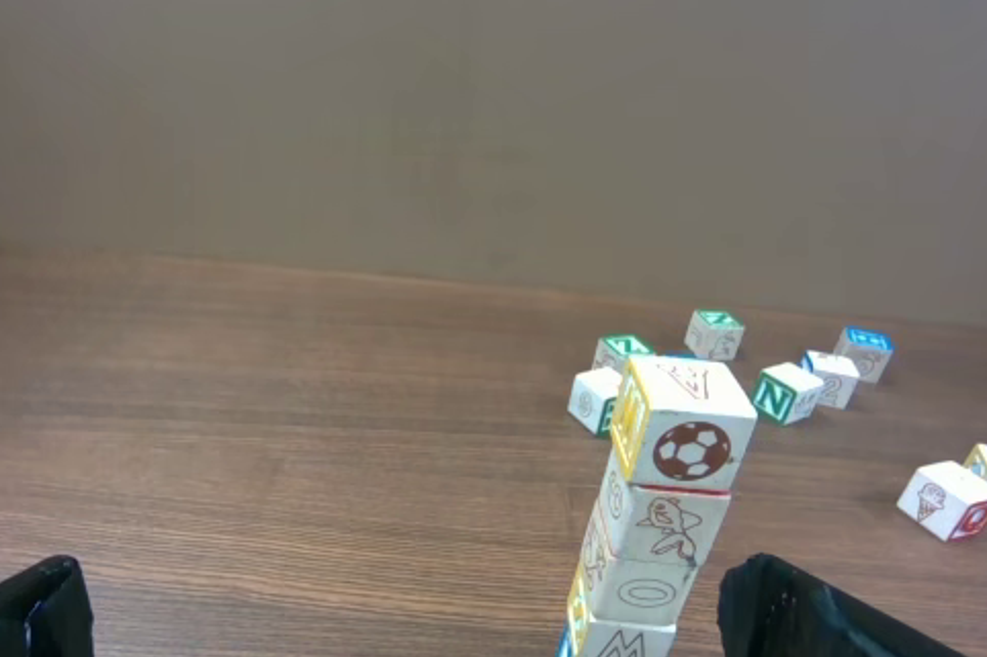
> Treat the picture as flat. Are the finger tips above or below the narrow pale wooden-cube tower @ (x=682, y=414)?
below
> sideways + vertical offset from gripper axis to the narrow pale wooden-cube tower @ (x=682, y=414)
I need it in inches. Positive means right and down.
3.0, 1.0
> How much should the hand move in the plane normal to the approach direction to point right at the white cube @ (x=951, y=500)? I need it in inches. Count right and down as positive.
11.4, 6.1
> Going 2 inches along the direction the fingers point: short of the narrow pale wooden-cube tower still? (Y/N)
Y
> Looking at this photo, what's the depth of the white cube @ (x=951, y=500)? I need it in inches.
14.0
